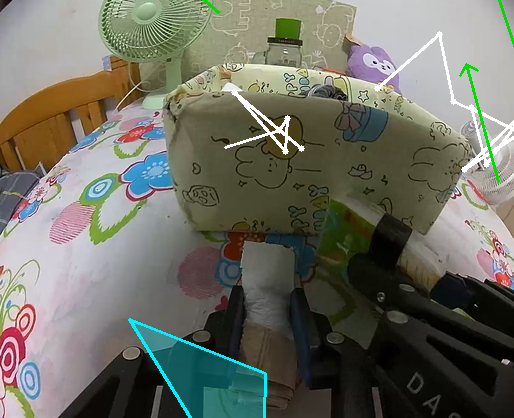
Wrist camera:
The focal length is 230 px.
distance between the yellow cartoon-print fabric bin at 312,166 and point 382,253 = 5.8 centimeters
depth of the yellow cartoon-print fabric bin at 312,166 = 11.9 centimeters
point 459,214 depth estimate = 19.9 centimeters
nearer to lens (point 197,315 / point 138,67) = Point 197,315
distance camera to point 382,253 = 10.6 centimeters
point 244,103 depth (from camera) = 9.6 centimeters
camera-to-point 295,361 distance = 8.4 centimeters
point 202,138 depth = 10.7 centimeters
